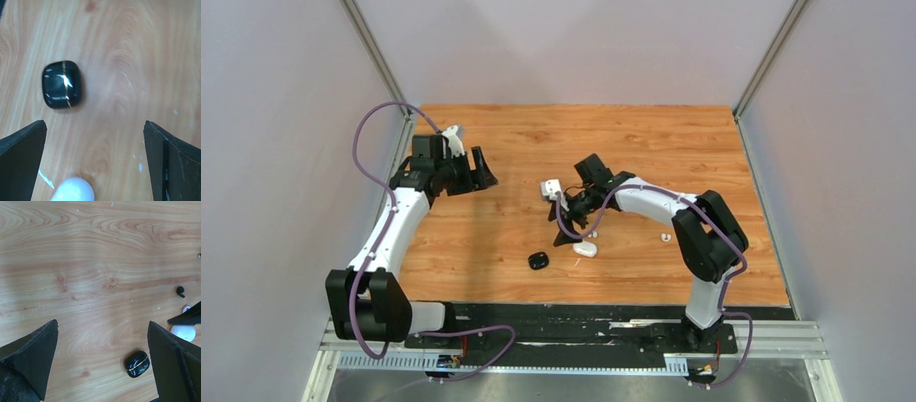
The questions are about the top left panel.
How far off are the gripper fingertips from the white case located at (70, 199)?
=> approx 8.9 cm
